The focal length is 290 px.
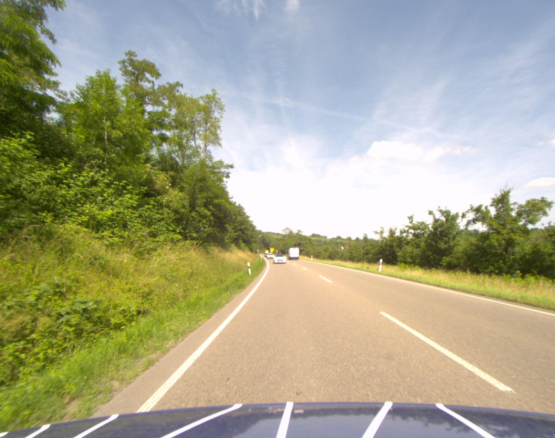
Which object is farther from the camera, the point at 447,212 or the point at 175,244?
the point at 447,212

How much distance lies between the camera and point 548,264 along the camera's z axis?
2409 centimetres

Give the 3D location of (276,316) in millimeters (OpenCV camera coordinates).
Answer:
(0, 2608, 7510)

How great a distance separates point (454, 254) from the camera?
3434cm

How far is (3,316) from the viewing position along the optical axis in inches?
172

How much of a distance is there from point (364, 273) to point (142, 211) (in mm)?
15103

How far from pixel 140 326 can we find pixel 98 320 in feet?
3.88

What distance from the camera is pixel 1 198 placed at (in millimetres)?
7804

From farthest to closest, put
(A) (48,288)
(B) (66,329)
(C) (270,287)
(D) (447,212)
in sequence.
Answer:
1. (D) (447,212)
2. (C) (270,287)
3. (A) (48,288)
4. (B) (66,329)

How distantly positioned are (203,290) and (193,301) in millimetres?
2771

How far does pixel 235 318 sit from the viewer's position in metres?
7.54

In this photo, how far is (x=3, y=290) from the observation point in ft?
17.1

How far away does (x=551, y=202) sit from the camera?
85.4 feet

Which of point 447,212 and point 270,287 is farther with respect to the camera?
point 447,212

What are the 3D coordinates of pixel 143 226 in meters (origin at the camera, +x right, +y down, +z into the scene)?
(-6.68, 0.44, 15.07)

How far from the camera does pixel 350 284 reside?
14165 mm

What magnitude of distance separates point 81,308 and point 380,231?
187ft

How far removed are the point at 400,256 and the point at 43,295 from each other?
44.8 metres

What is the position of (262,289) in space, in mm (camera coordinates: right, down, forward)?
(-659, 3293, 13188)

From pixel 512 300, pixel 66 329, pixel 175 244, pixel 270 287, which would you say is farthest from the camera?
pixel 175 244

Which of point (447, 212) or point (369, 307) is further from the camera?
point (447, 212)

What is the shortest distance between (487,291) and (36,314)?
13.9 metres

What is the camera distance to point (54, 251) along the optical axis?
21.4 feet
